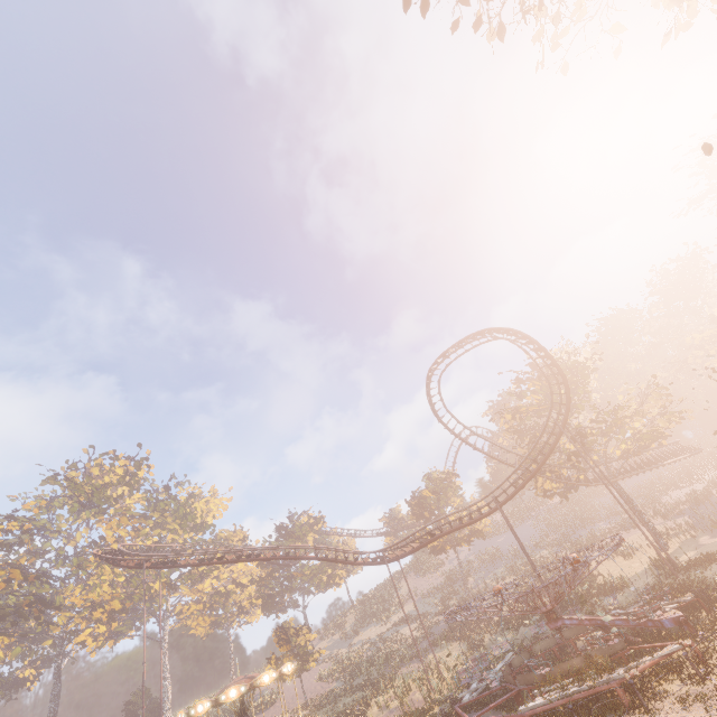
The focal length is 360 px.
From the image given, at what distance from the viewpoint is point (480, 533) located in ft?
151

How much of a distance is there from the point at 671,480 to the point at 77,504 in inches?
3460

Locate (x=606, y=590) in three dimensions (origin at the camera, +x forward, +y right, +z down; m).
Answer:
(26.02, 18.01, 16.87)

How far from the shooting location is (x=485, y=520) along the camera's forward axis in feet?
154

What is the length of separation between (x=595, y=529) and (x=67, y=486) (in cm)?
7689

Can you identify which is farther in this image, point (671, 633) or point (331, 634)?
point (331, 634)

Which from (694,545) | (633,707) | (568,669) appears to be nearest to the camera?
(633,707)

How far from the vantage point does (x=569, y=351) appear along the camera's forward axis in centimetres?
4022

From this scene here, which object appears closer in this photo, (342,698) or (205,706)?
(205,706)

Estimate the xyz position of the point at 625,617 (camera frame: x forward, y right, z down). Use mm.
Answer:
(16328, 12170, 11812)

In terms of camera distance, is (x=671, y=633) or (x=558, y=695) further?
(x=671, y=633)

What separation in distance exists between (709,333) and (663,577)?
41453 millimetres

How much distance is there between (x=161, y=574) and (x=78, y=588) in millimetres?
11226

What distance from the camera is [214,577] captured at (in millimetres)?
61375

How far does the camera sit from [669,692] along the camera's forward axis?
10875mm

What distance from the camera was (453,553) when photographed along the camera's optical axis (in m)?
71.3

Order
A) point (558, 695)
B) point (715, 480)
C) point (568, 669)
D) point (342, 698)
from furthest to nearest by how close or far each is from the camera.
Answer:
point (715, 480) → point (342, 698) → point (568, 669) → point (558, 695)

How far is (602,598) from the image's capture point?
83.7ft

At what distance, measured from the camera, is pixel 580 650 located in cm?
2078

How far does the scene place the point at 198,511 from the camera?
61812 mm

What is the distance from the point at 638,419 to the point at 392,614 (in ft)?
150

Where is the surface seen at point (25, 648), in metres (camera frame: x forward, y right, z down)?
(51.22, -47.62, 41.38)

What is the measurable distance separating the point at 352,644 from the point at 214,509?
31.1 meters
